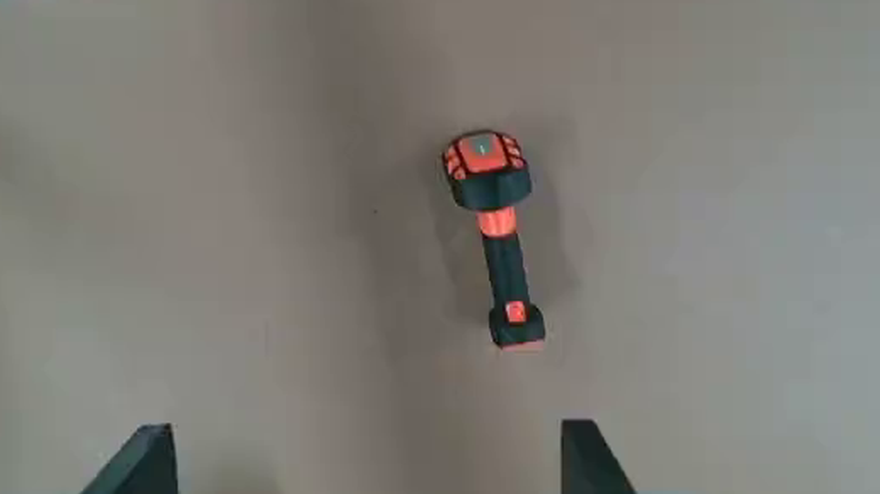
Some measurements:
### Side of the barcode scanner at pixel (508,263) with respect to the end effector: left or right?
Right

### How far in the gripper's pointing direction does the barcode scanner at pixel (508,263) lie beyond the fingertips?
Around 41.0 centimeters

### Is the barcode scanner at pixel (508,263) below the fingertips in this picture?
No

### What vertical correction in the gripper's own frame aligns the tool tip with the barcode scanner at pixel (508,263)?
Down by 5.1 centimeters

